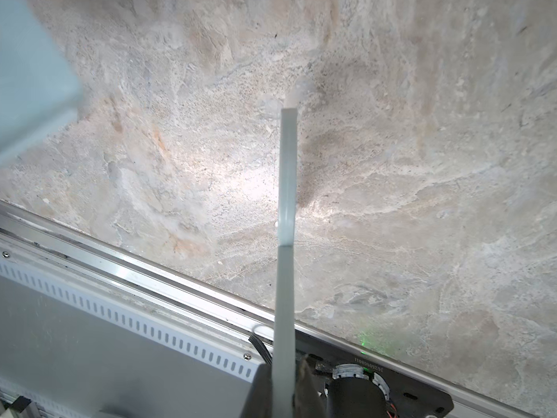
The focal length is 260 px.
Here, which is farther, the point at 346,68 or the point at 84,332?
the point at 84,332

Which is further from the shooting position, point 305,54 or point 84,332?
point 84,332

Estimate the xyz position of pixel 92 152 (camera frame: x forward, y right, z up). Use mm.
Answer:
(263, -185, 51)

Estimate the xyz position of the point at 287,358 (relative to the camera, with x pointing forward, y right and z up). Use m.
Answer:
(0.082, 0.003, -0.045)

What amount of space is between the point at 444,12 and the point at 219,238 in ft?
0.771

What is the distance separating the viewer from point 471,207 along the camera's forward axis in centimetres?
20.3

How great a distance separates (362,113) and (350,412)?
0.829 ft

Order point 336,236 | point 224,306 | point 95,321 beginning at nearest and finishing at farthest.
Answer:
1. point 336,236
2. point 224,306
3. point 95,321

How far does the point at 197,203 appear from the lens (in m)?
0.259

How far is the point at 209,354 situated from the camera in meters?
0.340

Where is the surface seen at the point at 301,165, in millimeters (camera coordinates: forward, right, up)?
(222, 19, 32)

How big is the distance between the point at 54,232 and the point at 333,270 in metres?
0.339

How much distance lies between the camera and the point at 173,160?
247 millimetres

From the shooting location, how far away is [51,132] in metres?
0.265

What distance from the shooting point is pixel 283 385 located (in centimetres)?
7.6

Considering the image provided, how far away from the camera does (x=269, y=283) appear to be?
278 mm

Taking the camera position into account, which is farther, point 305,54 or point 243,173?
point 243,173

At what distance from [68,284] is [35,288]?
0.070 m

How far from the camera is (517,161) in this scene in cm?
18.6

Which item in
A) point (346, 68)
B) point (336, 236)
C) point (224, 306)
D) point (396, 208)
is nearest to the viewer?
point (346, 68)

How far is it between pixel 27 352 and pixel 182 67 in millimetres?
575

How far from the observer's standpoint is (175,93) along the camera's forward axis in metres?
0.222

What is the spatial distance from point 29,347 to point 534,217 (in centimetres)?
72.1
